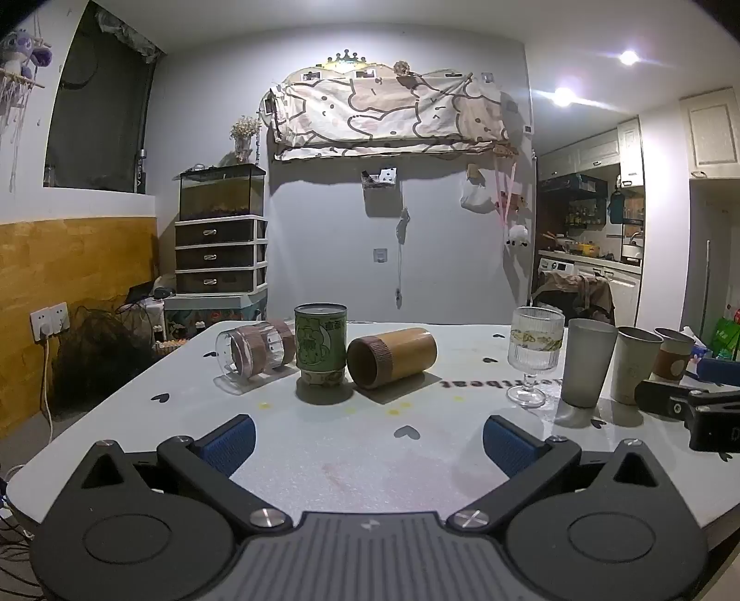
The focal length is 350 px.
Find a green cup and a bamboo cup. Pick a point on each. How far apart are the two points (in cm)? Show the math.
Green cup: pixel (320, 345), depth ~ 45.3 cm
Bamboo cup: pixel (392, 356), depth ~ 45.5 cm
Offset across the image ~ 9.5 cm
Depth offset = 45.5 - 45.3 = 0.2 cm
Distance = sqrt(offset across the image**2 + depth offset**2) = sqrt(9.5**2 + 0.2**2) = 9.5 cm
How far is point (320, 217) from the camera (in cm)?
132.1
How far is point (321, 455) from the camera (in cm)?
32.6
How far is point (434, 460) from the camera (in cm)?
31.9
